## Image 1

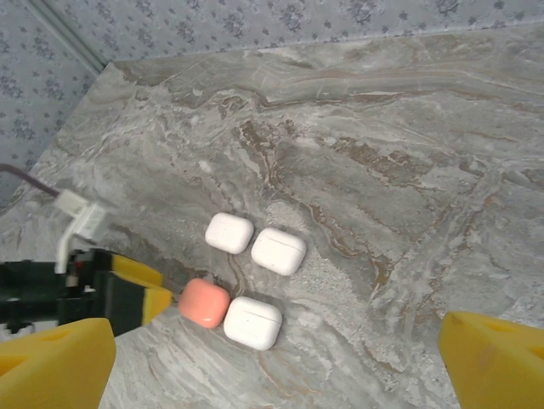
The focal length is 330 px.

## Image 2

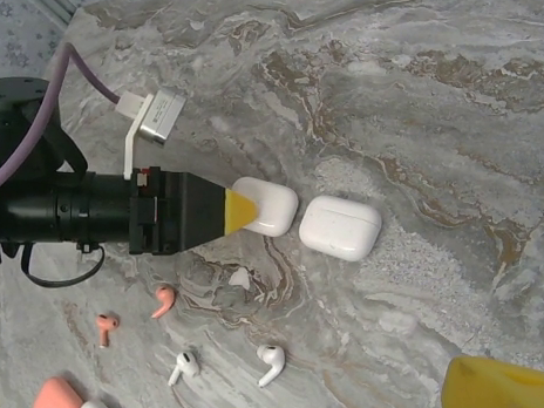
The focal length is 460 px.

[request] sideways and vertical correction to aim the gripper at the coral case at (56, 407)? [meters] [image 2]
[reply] 0.147 m to the left, then 0.277 m down
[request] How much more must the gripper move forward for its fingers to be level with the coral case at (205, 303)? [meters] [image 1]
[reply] 0.210 m
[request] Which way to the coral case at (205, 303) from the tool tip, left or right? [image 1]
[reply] left
